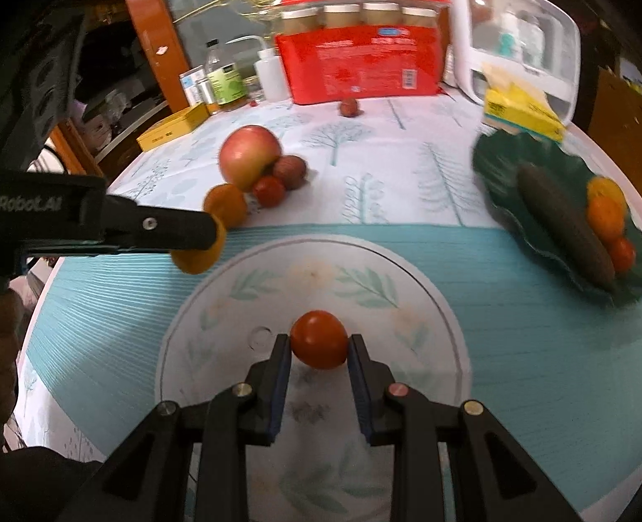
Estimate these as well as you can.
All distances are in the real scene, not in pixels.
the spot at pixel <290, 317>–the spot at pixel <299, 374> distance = 1.5 inches
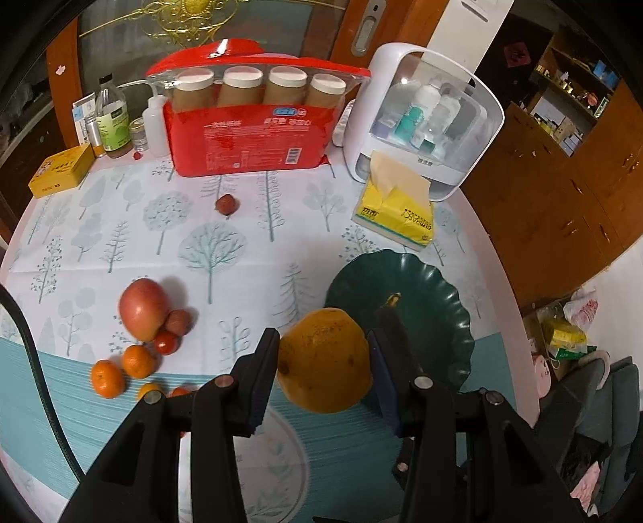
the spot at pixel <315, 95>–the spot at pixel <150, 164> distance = 13.4 inches
